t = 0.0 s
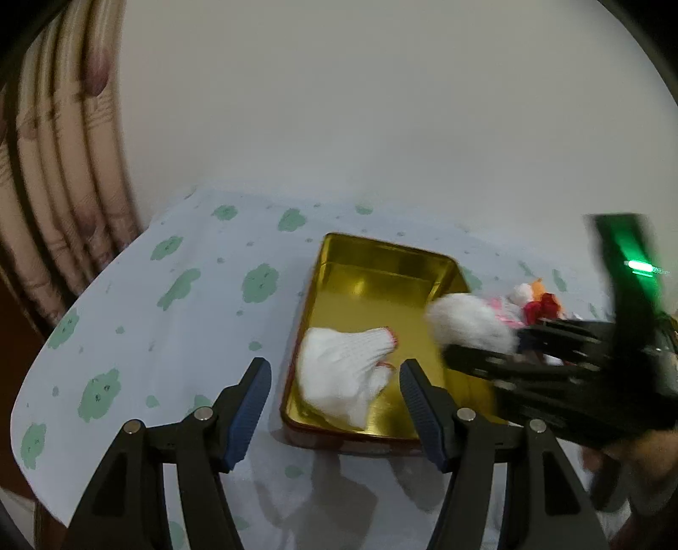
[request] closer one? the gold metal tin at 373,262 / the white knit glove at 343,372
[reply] the white knit glove
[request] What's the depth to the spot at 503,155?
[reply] 14.1 inches
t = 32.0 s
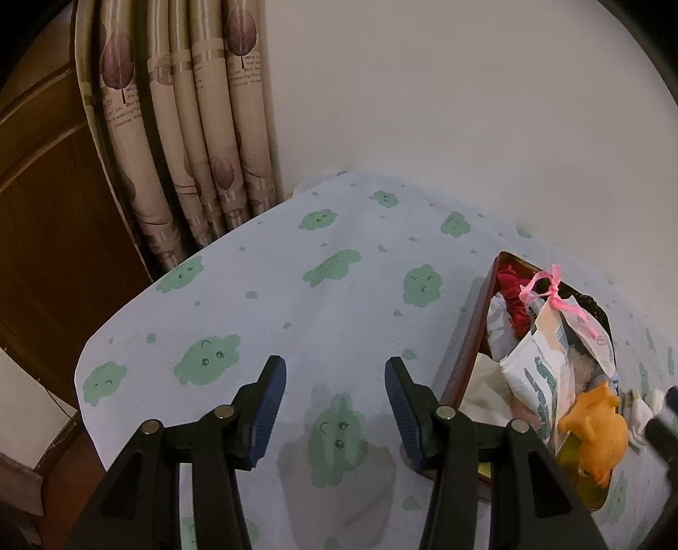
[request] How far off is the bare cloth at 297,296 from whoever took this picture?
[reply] 10.0 inches
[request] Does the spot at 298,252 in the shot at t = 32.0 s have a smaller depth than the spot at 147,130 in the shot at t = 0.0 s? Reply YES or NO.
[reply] YES
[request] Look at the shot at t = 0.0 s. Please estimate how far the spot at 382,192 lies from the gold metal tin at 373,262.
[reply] 7.7 inches
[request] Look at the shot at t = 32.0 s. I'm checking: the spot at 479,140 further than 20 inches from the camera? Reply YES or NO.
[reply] NO
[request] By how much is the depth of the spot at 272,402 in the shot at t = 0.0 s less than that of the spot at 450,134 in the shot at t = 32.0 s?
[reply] 6.0 inches
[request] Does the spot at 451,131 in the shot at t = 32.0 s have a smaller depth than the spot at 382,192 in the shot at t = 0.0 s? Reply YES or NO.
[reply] YES
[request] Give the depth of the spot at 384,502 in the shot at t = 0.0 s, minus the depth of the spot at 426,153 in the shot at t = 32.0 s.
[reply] -10.0 inches
